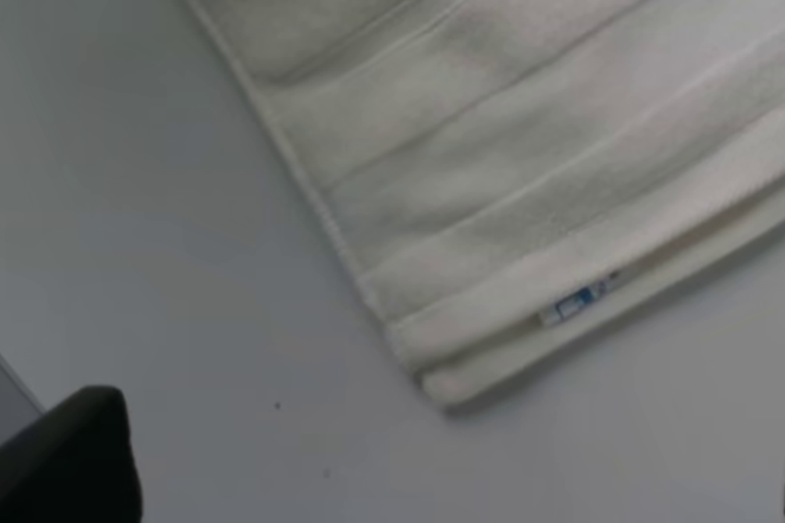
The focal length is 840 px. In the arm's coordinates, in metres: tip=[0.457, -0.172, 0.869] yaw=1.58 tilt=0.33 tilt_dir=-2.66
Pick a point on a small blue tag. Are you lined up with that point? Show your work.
Small blue tag: pixel (572, 303)
Where the gripper would land: (517, 248)
Offset right in the image ≈ 0.017 m
Offset up in the image ≈ -0.017 m
Image right, in the arm's axes = (cos(yaw), sin(yaw)) = (cos(1.58), sin(1.58)) = (-0.009, 1.000)
Image up, in the arm's axes = (-sin(yaw), cos(yaw)) = (-1.000, -0.009)
Move = offset right × image right + offset up × image up = 0.017 × (-0.009, 1.000) + (-0.017) × (-1.000, -0.009) = (0.017, 0.017) m
New position = tip + move = (0.457, -0.172) + (0.017, 0.017) = (0.474, -0.155) m
Length of the move = √(0.017² + 0.017²) = 0.024 m
Lined up (within 0.02 m)? 0.024 ≥ 0.02, so no
